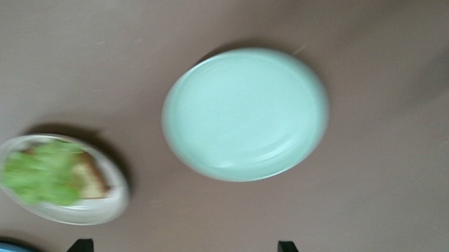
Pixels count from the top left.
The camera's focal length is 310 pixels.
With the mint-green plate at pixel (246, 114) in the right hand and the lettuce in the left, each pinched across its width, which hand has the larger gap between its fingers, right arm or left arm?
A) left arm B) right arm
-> B
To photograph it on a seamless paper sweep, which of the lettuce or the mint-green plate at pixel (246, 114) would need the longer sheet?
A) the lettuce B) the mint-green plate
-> B
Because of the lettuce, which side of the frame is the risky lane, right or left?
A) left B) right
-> A
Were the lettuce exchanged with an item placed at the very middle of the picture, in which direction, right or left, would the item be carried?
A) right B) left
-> B
